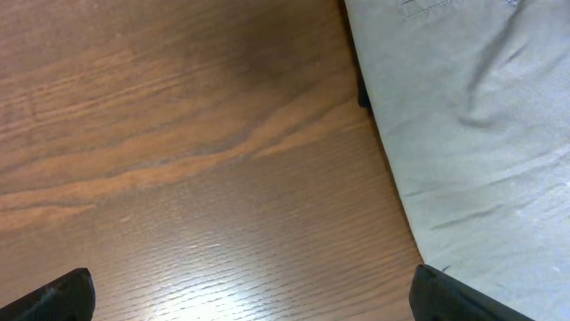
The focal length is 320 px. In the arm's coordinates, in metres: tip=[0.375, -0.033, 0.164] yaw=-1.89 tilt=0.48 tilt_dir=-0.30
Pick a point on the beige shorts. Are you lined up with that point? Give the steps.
Beige shorts: pixel (471, 128)
Spot straight below the gripper: (252, 227)
Gap right in the picture ≈ 0.157 m
Gap up in the picture ≈ 0.076 m
Picture right, in the arm's axes = (cos(yaw), sin(yaw)) = (cos(-1.89), sin(-1.89)) = (-0.314, -0.949)
Picture up, in the arm's axes = (-sin(yaw), cos(yaw)) = (0.949, -0.314)
Move = gap right · picture right + gap up · picture up = 0.157 · (-0.314, -0.949) + 0.076 · (0.949, -0.314) = (0.023, -0.173) m
New position = tip + move = (0.375, -0.033) + (0.023, -0.173) = (0.398, -0.206) m
Distance to move = √(0.023² + (-0.173)²) = 0.175 m
Lined up (within 0.02 m)? 0.175 ≥ 0.02, so no
